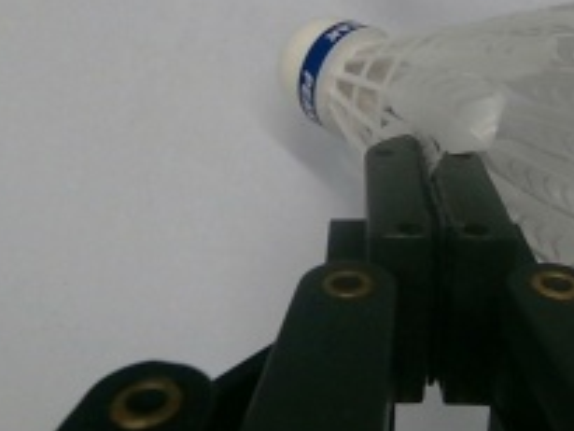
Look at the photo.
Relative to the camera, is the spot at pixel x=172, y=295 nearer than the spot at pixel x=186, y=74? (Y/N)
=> Y
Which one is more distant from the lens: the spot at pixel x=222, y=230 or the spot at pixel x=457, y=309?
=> Looks like the spot at pixel x=222, y=230.
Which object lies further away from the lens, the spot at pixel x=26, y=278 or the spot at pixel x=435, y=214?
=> Probably the spot at pixel x=26, y=278.
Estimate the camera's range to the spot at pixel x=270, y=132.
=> Depth: 6.3 in.
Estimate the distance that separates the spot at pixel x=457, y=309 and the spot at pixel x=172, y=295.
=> It comes to 3.5 in.
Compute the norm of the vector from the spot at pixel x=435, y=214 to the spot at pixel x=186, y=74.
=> Estimated: 4.3 in.
